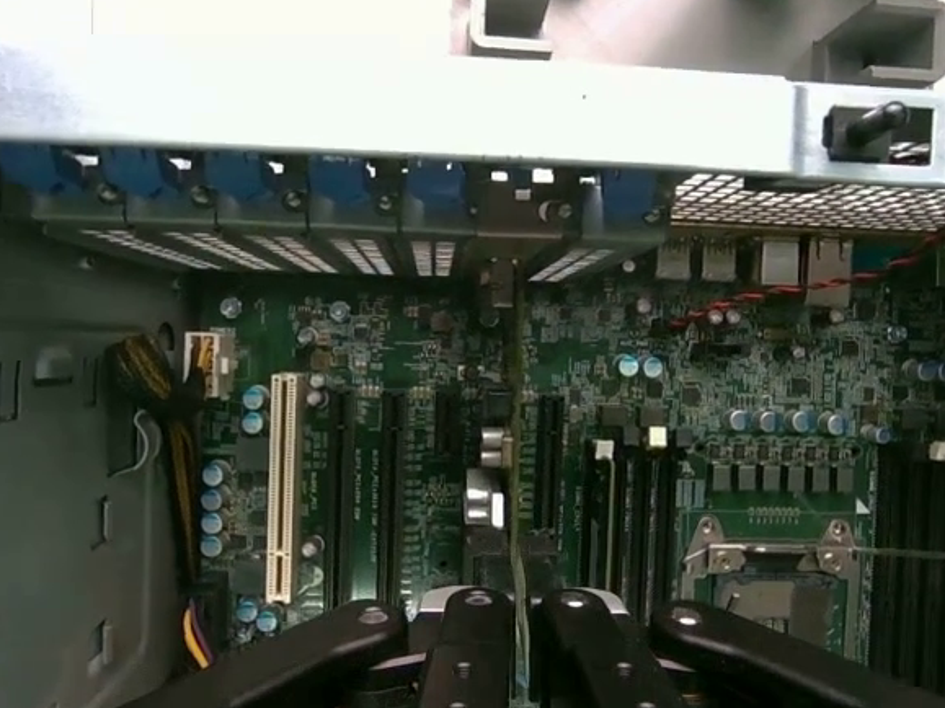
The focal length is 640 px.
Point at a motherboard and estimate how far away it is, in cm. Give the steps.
Position in the image: (629, 438)
Edges: (202, 437), (882, 453)
Span in pixels = √((882 − 202)² + (453 − 437)²) = 680 px
Actual span ≈ 27.8 cm
Distance from the camera = focal length × actual span / span in pixels = 640 × 27.8 / 680 = 26.2 cm
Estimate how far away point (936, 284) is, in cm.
24.5
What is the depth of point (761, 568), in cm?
26.2
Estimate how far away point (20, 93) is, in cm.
10.0
